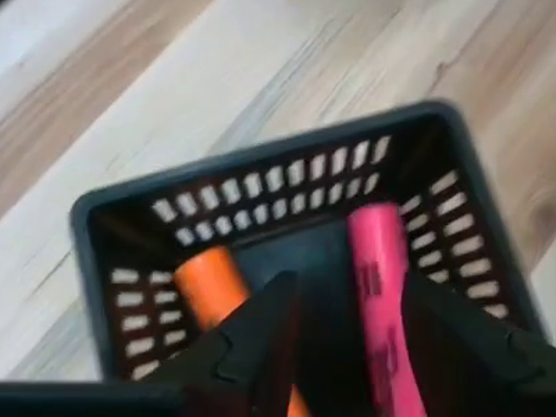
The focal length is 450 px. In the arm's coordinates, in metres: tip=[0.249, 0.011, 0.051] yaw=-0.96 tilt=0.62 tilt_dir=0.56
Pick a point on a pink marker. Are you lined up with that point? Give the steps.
Pink marker: at (381, 325)
Spot straight below the gripper: (333, 310)
Error right in the image ≈ 0.013 m
Error up in the image ≈ -0.006 m
Image right, in the arm's axes = (cos(yaw), sin(yaw)) = (cos(-0.96), sin(-0.96)) = (0.574, -0.819)
Image up, in the arm's axes = (-sin(yaw), cos(yaw)) = (0.819, 0.574)
Move = error right × image right + error up × image up = 0.013 × (0.574, -0.819) + (-0.006) × (0.819, 0.574) = (0.003, -0.014) m
New position = tip + move = (0.249, 0.011) + (0.003, -0.014) = (0.252, -0.003) m
Length of the move = √(0.003² + (-0.014)²) = 0.014 m
Lined up (within 0.02 m)? 0.014 < 0.02, so yes
